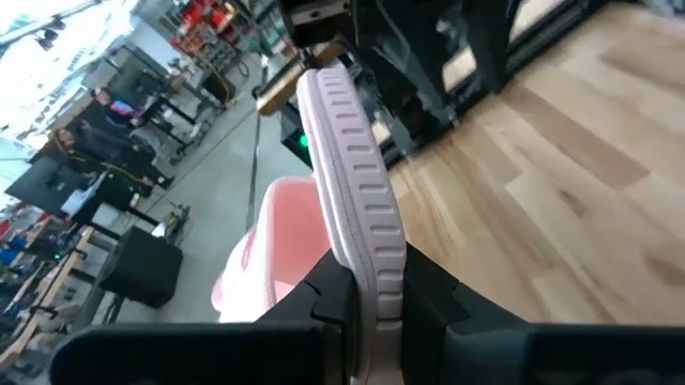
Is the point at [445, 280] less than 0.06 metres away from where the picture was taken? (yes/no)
No

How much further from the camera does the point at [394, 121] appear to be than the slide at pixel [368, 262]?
0.67 metres

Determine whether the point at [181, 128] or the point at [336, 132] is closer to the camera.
The point at [336, 132]

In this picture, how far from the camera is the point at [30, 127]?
4.04 metres

